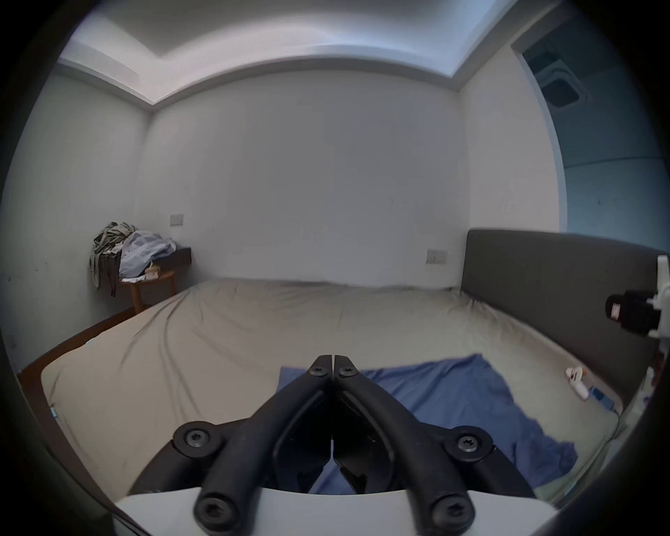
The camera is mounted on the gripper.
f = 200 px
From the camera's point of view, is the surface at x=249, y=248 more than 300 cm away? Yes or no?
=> No
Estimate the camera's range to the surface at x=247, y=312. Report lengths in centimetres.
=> 85.6 cm
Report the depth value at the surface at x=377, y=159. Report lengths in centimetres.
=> 126.0 cm
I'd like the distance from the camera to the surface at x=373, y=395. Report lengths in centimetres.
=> 6.8 cm
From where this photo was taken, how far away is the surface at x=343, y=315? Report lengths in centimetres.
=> 89.9 cm
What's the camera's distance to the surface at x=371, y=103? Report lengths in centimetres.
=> 117.6 cm
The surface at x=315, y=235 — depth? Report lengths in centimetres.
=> 136.3 cm
